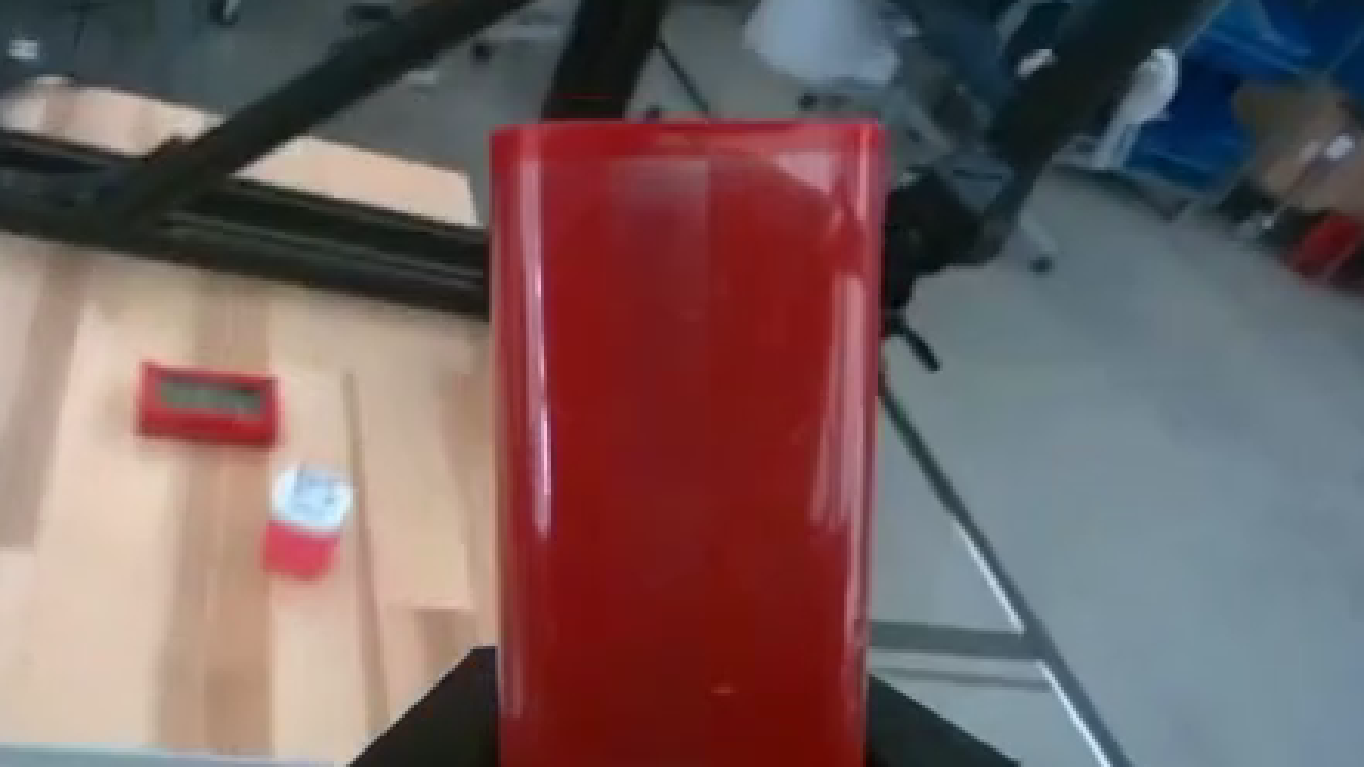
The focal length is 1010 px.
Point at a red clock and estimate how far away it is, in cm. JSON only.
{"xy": [202, 403], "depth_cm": 45.8}
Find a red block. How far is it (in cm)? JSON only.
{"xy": [685, 264], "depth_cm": 7.6}
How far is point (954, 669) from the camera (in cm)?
194.8
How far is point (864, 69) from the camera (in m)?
4.278
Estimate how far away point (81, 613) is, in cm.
37.4
